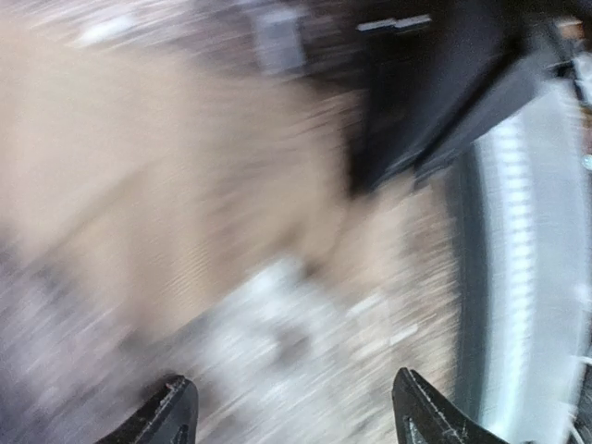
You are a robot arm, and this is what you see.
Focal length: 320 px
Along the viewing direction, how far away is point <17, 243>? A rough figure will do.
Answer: I'd estimate 7 centimetres.
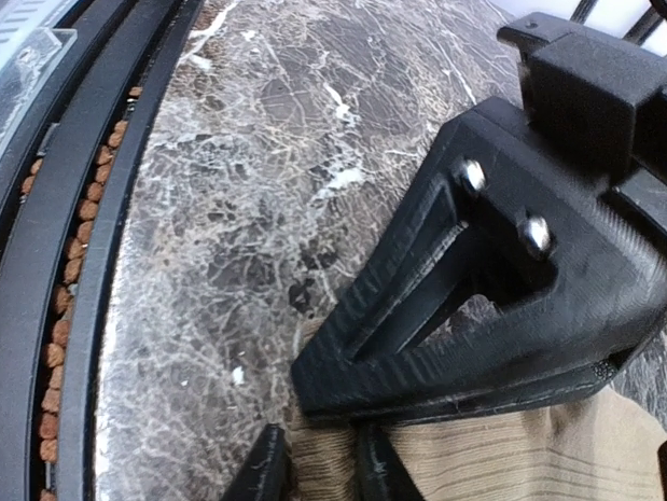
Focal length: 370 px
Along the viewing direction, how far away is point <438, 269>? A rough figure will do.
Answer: I'd estimate 9 centimetres.
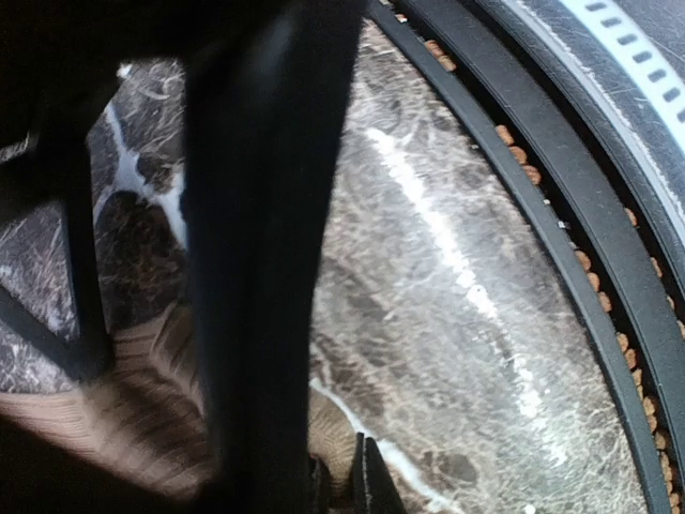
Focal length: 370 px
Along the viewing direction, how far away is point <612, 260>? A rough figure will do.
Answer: I'd estimate 10 centimetres.
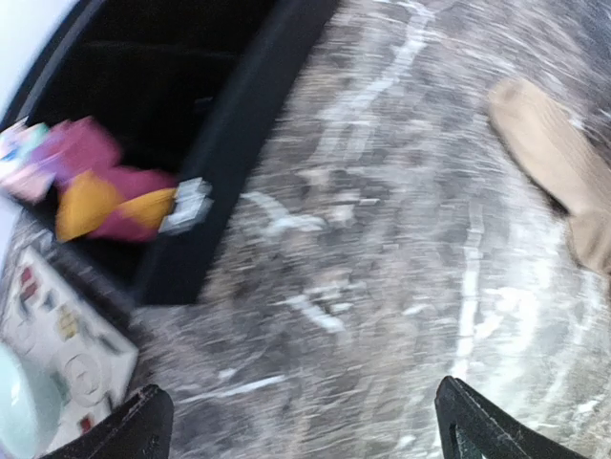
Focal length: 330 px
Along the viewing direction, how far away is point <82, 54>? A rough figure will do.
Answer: I'd estimate 26 centimetres.
